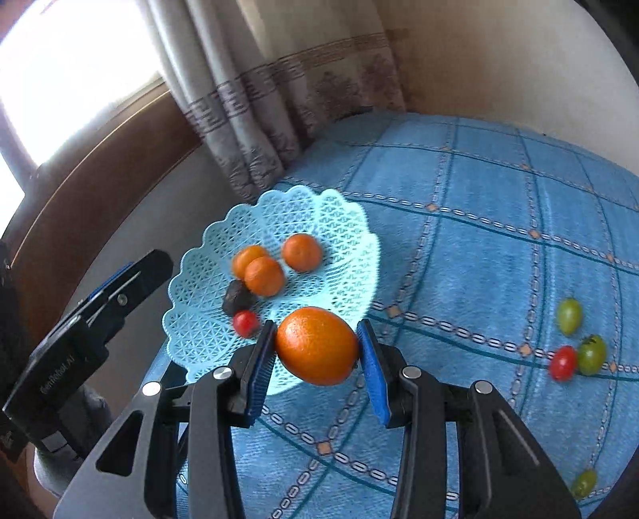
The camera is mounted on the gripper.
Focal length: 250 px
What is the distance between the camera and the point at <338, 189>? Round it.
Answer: Depth: 31 centimeters.
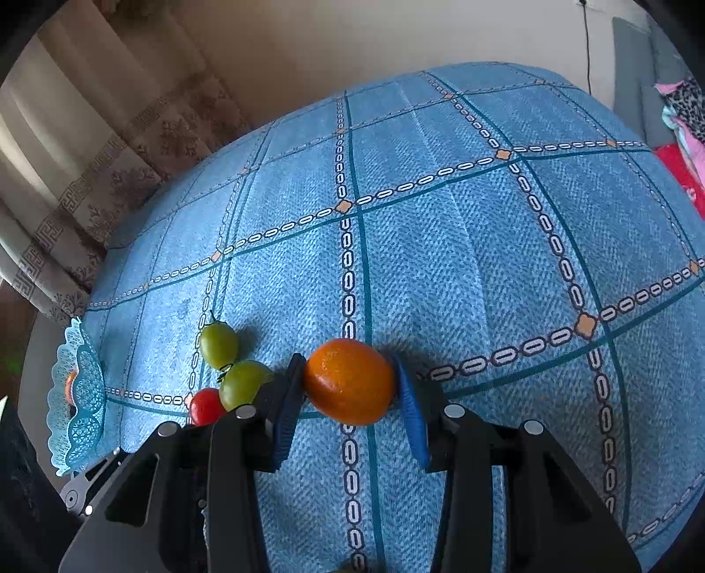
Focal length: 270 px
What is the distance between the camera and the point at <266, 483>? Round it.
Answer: Depth: 12 centimeters.
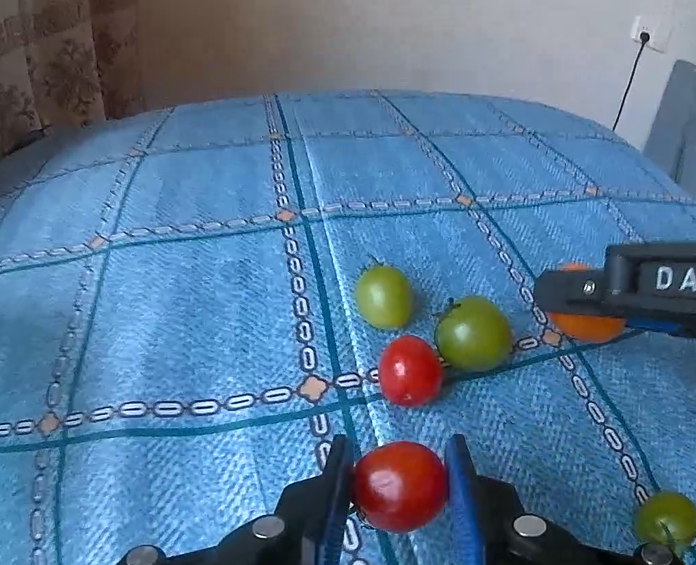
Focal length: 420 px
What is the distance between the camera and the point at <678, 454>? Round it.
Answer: Depth: 15 centimeters.
